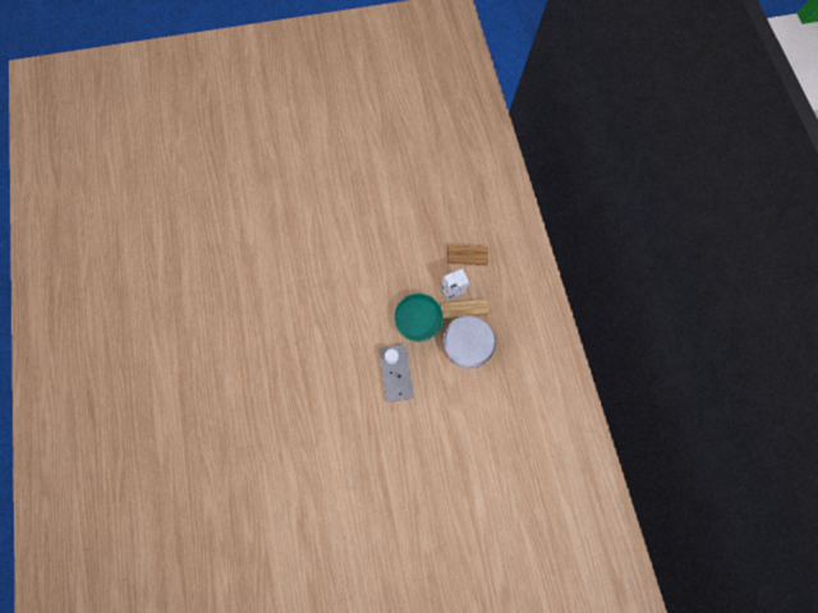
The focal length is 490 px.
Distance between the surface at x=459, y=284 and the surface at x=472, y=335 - 0.08m
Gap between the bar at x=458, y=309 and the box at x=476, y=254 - 0.06m
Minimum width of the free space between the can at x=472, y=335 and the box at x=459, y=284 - 0.04m
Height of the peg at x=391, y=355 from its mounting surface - 0.02m
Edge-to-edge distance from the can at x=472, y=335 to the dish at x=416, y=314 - 0.01m
